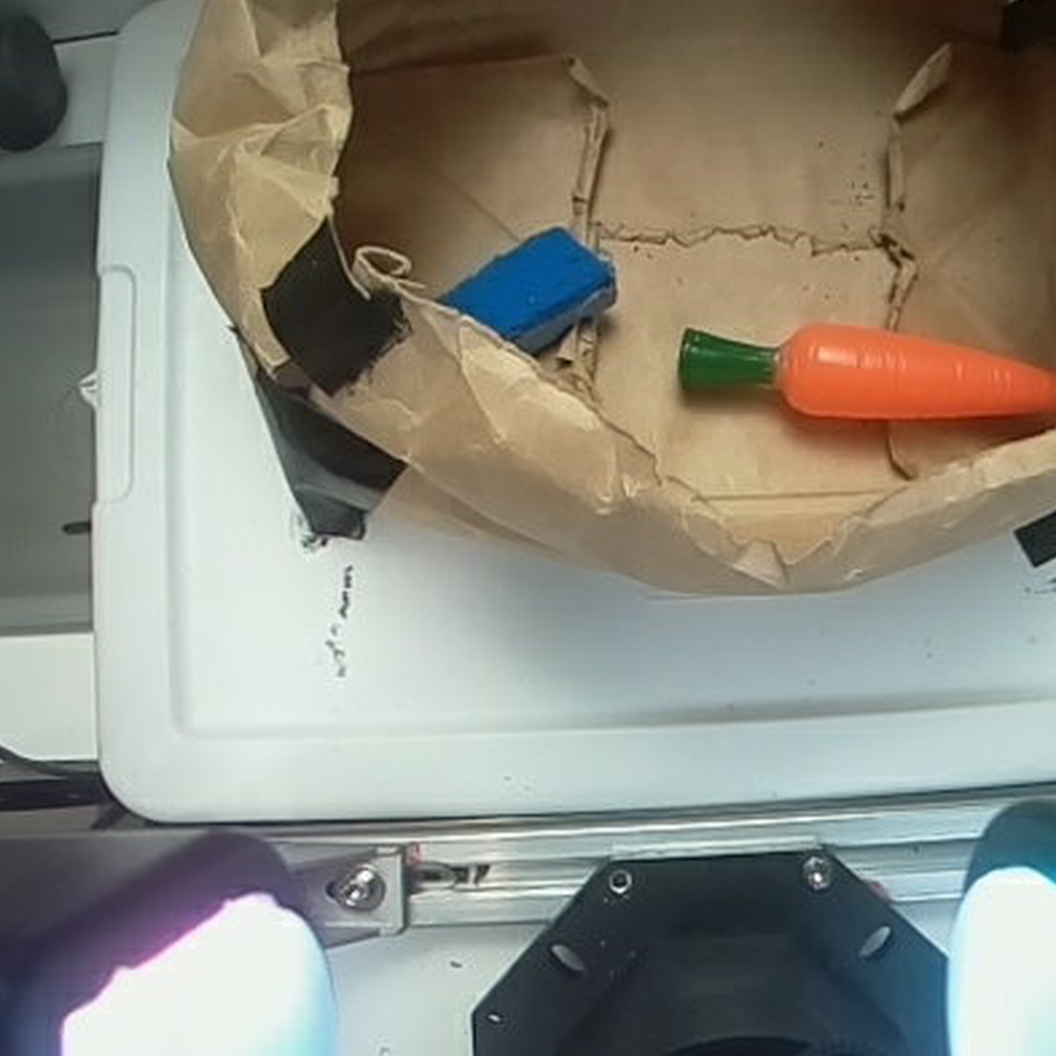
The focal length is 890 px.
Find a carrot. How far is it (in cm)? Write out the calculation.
Pixel: (837, 372)
Endpoints: (681, 372), (1049, 372)
Apparent span = 1049 - 681 = 368 px
Real span ≈ 11.2 cm
Depth = focal length * real span / apparent span = 890 * 11.2 / 368 = 27.1 cm
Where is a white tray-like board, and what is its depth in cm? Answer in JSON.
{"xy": [407, 670], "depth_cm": 28.8}
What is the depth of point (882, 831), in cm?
27.9
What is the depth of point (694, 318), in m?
0.29
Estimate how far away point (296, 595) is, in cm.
29.1
